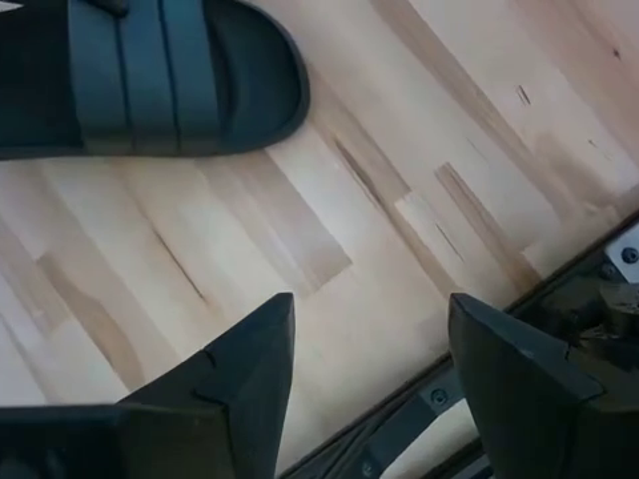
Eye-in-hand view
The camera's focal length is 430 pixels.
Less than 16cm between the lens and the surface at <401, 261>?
no
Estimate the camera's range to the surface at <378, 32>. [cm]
About 27.4cm.
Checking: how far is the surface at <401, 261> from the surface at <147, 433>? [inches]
The distance is about 9.8in.
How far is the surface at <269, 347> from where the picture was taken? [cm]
Depth: 7.5cm.
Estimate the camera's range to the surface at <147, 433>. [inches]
Maybe 1.4in.
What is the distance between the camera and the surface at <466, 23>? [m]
Roughly 0.266m.
